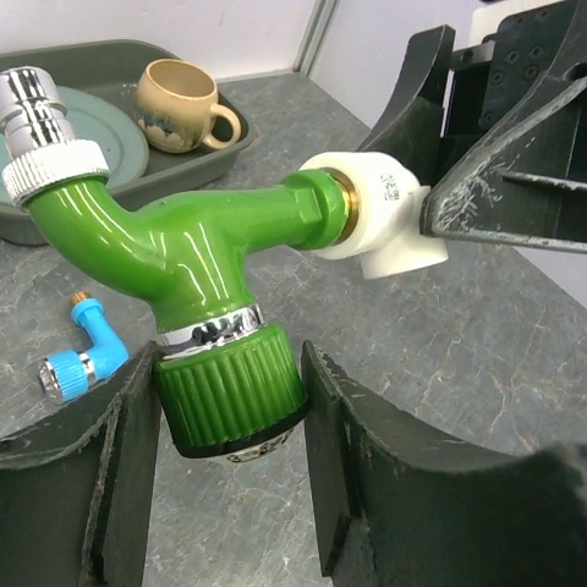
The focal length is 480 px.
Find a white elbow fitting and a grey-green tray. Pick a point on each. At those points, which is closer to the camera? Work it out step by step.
White elbow fitting: at (387, 239), depth ≈ 17.2 cm
Grey-green tray: at (104, 70), depth ≈ 64.2 cm
Comparison: 17.2 < 64.2
Closer: white elbow fitting
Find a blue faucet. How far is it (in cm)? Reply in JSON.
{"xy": [69, 373], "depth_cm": 36.1}
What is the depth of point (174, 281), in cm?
11.7
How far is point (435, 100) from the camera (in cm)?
22.9
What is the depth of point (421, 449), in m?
0.071
